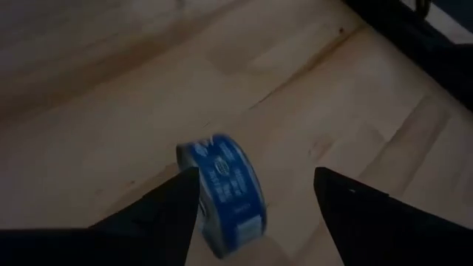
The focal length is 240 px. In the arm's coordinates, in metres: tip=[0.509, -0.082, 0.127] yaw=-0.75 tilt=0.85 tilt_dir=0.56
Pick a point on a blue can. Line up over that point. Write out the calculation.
Blue can: at (232, 207)
Where the gripper would land: (239, 193)
Gap right in the picture ≈ -0.004 m
Gap up in the picture ≈ -0.008 m
Picture right, in the arm's axes = (cos(yaw), sin(yaw)) = (cos(-0.75), sin(-0.75)) = (0.732, -0.682)
Picture up, in the arm's axes = (-sin(yaw), cos(yaw)) = (0.682, 0.732)
Move = gap right × picture right + gap up × picture up = -0.004 × (0.732, -0.682) + (-0.008) × (0.682, 0.732) = (-0.008, -0.003) m
New position = tip + move = (0.509, -0.082) + (-0.008, -0.003) = (0.501, -0.085) m
Distance to move = √((-0.008)² + (-0.003)²) = 0.009 m
Lined up before moving (within 0.02 m)? 0.009 < 0.02, so yes
